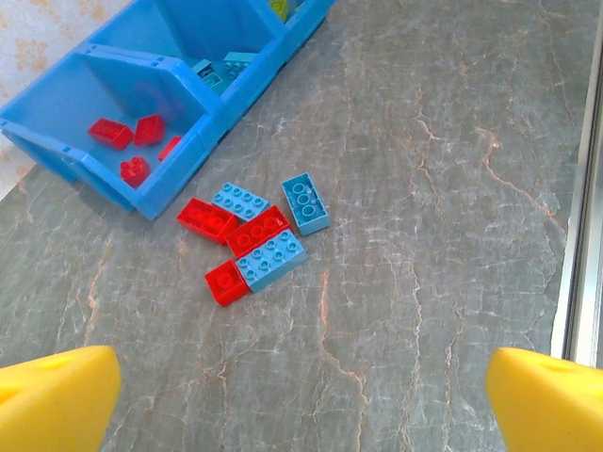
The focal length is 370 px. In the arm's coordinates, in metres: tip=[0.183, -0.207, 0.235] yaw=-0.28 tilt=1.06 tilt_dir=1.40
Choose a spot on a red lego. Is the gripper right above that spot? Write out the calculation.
Red lego: pixel (270, 221)
Where the gripper would land: (365, 439)
Error right in the image ≈ -0.076 m
Error up in the image ≈ 0.198 m
Image right, in the arm's axes = (cos(yaw), sin(yaw)) = (cos(-0.28), sin(-0.28)) = (0.961, -0.276)
Image up, in the arm's axes = (-sin(yaw), cos(yaw)) = (0.276, 0.961)
Move = error right × image right + error up × image up = -0.076 × (0.961, -0.276) + 0.198 × (0.276, 0.961) = (-0.018, 0.211) m
Goal = tip + move = (0.183, -0.207) + (-0.018, 0.211) = (0.165, 0.004) m
Length of the move = √((-0.018)² + 0.211²) = 0.212 m
Lined up (within 0.02 m)? 0.212 ≥ 0.02, so no
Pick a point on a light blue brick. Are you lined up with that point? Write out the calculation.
Light blue brick: pixel (281, 253)
Where the gripper would land: (365, 439)
Error right in the image ≈ -0.063 m
Error up in the image ≈ 0.157 m
Image right, in the arm's axes = (cos(yaw), sin(yaw)) = (cos(-0.28), sin(-0.28)) = (0.961, -0.276)
Image up, in the arm's axes = (-sin(yaw), cos(yaw)) = (0.276, 0.961)
Move = error right × image right + error up × image up = -0.063 × (0.961, -0.276) + 0.157 × (0.276, 0.961) = (-0.017, 0.168) m
Goal = tip + move = (0.183, -0.207) + (-0.017, 0.168) = (0.166, -0.039) m
Length of the move = √((-0.017)² + 0.168²) = 0.169 m
Lined up (within 0.02 m)? 0.169 ≥ 0.02, so no
